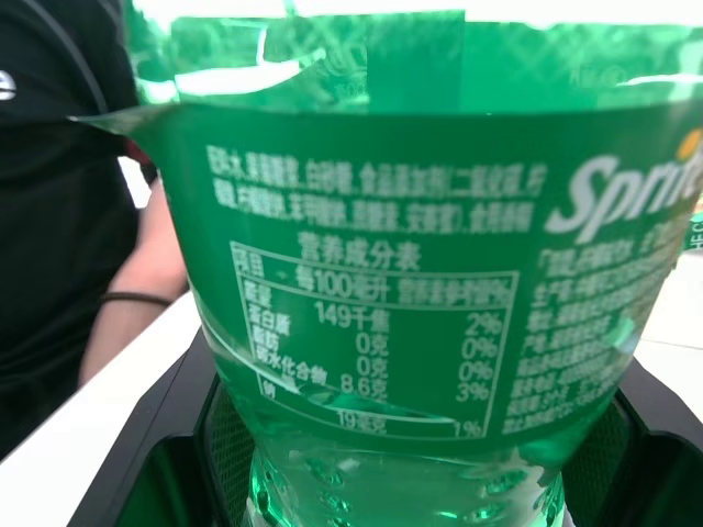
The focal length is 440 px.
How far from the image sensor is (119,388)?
9.43 inches

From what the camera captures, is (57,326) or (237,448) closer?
(237,448)

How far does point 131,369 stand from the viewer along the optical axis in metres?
0.253

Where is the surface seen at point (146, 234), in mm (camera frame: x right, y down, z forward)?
(-208, -32, 442)

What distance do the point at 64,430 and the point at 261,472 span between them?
0.657 ft

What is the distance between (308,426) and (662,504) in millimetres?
50

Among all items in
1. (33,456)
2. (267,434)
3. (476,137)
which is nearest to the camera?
(476,137)

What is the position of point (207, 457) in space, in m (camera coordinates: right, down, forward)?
(-0.020, 0.027, 0.061)

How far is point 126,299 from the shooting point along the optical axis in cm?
39.4

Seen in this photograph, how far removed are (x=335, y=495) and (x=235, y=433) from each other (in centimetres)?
1.8

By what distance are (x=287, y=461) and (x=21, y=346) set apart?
444mm

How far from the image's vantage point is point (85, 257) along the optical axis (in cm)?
43.2

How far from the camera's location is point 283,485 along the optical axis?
0.065 m

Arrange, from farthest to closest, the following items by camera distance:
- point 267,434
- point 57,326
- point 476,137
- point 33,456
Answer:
1. point 57,326
2. point 33,456
3. point 267,434
4. point 476,137

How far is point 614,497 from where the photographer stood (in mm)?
63

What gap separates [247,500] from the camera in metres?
0.071

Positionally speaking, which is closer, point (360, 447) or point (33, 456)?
point (360, 447)

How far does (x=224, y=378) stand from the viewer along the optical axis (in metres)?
0.061

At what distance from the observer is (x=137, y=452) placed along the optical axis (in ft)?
0.190

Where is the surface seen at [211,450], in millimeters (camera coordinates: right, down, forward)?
(-20, 26, 61)
